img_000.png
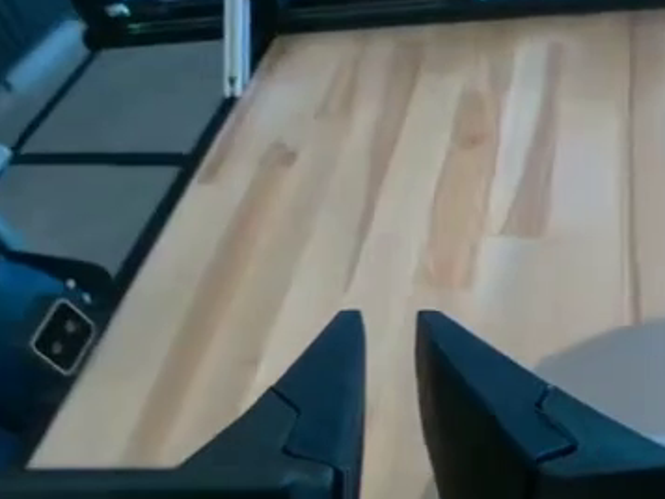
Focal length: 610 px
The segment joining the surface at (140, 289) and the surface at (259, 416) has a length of forty-six centimetres.
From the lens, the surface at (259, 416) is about seven centimetres away.
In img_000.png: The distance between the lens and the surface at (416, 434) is thirty-six centimetres.
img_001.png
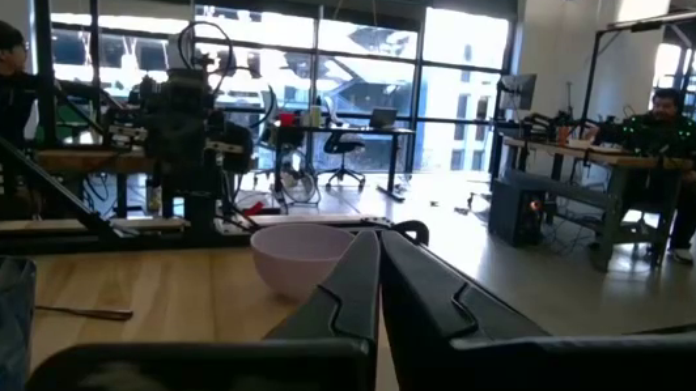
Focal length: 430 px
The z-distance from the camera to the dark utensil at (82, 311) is fifty-one centimetres.
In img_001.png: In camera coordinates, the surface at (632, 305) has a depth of two hundred sixty centimetres.
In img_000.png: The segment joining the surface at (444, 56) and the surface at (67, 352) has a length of forty-two centimetres.
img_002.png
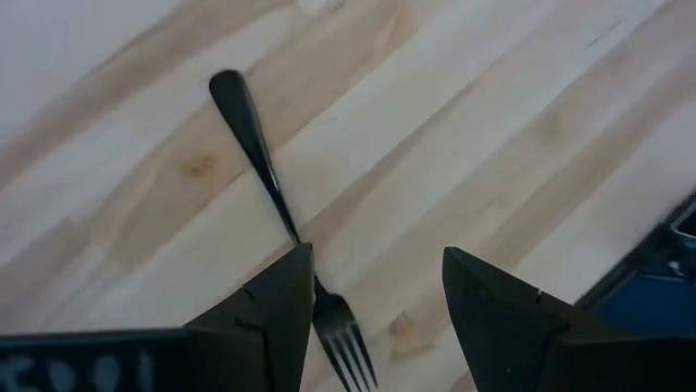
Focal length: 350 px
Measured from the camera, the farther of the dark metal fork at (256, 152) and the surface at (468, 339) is the dark metal fork at (256, 152).
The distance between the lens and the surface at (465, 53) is twenty-one centimetres.
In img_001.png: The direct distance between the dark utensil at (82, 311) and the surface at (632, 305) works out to two hundred ninety-eight centimetres.
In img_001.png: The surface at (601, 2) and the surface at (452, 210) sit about three hundred five centimetres from each other.
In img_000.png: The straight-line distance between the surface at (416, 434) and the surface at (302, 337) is eleven centimetres.
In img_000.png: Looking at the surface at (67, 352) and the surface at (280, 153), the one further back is the surface at (280, 153).
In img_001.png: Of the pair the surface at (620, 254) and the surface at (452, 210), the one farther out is the surface at (452, 210).
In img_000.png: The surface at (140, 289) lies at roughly fifty centimetres from the camera.
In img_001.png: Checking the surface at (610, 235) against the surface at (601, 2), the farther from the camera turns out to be the surface at (601, 2).
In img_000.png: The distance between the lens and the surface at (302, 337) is forty-two centimetres.
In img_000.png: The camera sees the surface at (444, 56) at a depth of fifty-nine centimetres.
